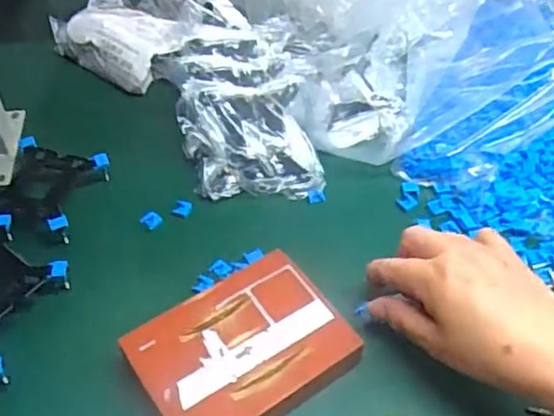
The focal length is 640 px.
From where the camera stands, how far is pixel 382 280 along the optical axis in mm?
455

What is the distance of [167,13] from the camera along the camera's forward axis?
2.430ft

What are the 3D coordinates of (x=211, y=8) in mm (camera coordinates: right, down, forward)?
(-68, -207, 667)

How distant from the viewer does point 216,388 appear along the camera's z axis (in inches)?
16.50

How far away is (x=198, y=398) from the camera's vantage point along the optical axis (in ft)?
1.36

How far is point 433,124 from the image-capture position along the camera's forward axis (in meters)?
0.59

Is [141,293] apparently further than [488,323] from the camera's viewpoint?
Yes

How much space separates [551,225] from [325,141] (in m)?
0.20

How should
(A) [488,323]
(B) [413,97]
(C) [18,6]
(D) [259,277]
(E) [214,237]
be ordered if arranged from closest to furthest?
(A) [488,323] < (D) [259,277] < (E) [214,237] < (B) [413,97] < (C) [18,6]

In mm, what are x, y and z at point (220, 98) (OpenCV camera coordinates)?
(-49, -96, 561)

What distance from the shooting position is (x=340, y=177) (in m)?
0.57

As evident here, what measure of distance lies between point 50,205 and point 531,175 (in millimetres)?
420

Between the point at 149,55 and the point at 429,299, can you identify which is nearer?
the point at 429,299

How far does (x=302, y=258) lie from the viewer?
544 millimetres

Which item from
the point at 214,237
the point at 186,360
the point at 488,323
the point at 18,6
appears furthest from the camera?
the point at 18,6

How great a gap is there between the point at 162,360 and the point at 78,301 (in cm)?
10.6

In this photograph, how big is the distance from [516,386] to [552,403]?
0.067ft

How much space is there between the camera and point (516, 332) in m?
0.38

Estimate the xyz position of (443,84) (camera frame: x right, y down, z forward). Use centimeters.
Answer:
(16.1, -11.9, 62.4)

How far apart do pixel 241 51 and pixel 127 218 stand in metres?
0.19

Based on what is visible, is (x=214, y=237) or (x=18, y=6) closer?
(x=214, y=237)

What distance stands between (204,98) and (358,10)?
241mm

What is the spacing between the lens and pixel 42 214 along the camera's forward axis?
53.1cm
